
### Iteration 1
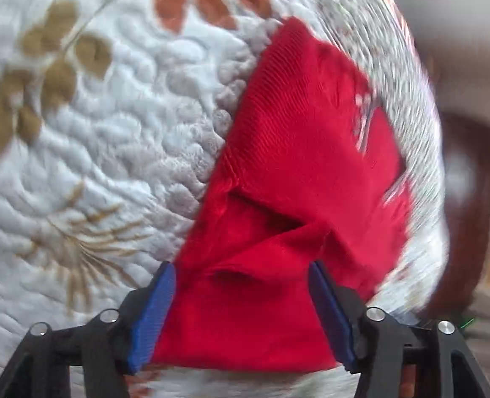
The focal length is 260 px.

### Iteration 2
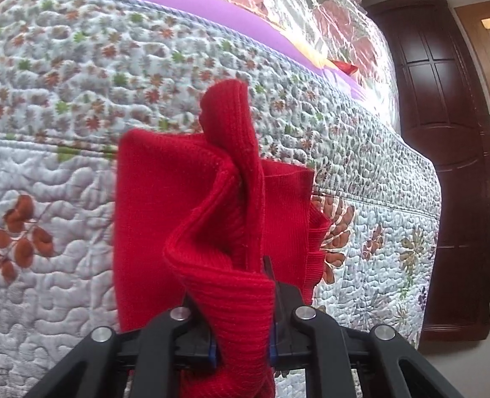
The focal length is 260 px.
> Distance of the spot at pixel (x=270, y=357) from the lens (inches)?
about 2.6 in
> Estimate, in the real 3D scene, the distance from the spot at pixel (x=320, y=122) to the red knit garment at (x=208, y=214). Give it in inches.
about 10.7 in
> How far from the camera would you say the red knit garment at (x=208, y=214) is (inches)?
about 4.0 in
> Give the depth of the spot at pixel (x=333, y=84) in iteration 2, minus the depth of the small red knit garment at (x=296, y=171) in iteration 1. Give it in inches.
4.6 in
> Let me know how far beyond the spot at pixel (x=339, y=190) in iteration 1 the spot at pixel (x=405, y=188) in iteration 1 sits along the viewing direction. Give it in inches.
about 5.6 in
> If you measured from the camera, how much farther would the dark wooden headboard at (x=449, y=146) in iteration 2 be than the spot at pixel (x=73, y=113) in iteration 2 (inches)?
about 25.8 in
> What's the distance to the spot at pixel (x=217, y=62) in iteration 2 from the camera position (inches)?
about 9.3 in
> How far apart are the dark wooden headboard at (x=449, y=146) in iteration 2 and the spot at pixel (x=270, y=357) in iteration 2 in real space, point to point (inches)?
about 46.6 in
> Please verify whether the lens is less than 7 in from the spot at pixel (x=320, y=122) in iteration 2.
no
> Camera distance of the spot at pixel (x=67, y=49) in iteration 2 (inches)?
about 6.2 in
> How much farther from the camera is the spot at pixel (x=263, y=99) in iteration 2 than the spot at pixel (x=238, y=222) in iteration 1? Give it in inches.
2.8 in
